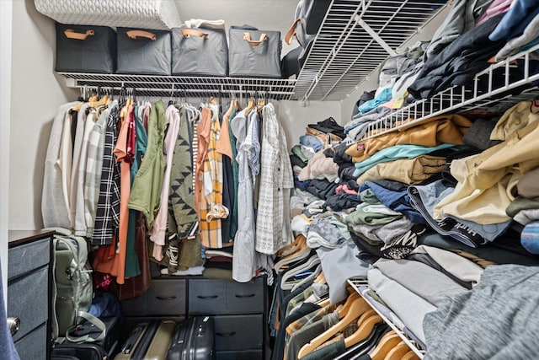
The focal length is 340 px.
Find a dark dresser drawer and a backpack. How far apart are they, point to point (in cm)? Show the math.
Dark dresser drawer: at (225, 297), depth ≈ 198.7 cm
Backpack: at (72, 286), depth ≈ 149.1 cm
Gap across the image ≈ 64.9 cm
Depth gap = 198.7 - 149.1 = 49.6 cm
Total distance = sqrt(gap across the image^2 + depth gap^2) = sqrt(64.9^2 + 49.6^2) = 81.7 cm
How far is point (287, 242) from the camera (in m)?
1.917
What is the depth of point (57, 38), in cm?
177.0
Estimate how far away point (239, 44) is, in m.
1.806
